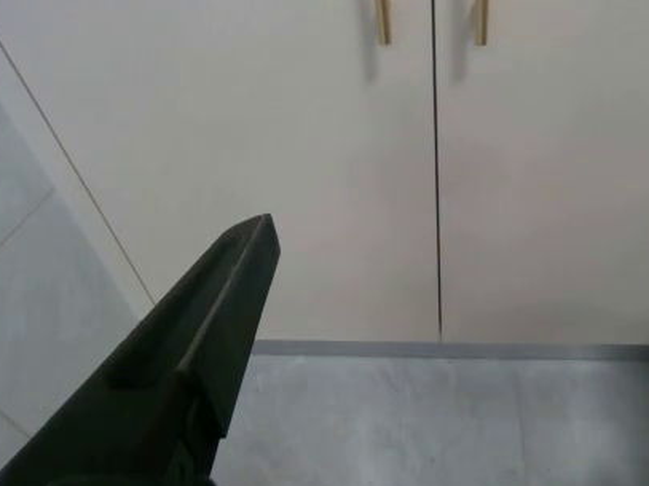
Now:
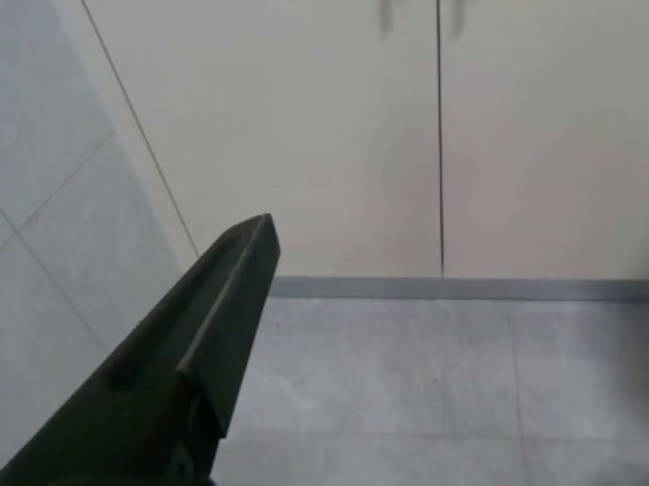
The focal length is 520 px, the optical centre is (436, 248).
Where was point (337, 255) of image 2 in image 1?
[320, 319]
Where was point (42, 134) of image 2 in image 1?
out of view
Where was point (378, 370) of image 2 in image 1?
[368, 446]
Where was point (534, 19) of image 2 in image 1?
[552, 68]
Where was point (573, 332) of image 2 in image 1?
[587, 399]
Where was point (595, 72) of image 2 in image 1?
[624, 128]
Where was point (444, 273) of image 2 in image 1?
[442, 337]
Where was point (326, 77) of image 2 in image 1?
[300, 132]
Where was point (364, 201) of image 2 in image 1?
[350, 264]
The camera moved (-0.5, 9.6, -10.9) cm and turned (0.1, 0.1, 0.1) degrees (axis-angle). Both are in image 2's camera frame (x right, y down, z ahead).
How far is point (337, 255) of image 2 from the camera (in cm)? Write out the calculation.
Same point in image 1: (320, 319)
Lens distortion: small
Corrected for the turn = (320, 319) rotated by (-0.1, -0.1, -0.1) degrees = (319, 320)
Parallax in y = 320 - 255 = 65 px
Pixels from centre = 320 - 248 = 72 px
Depth = (focal length × move down - pixels from centre × move ahead) / parallax = (520 × 9.6 - 72 × (-10.9)) / 65 = (4992 - (-784.8)) / 65 = 5776.8 / 65 = 88.9 cm
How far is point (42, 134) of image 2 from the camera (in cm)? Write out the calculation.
Same point in image 1: out of view, so can't triangulate
Depth by eye ≈ 57.7 cm
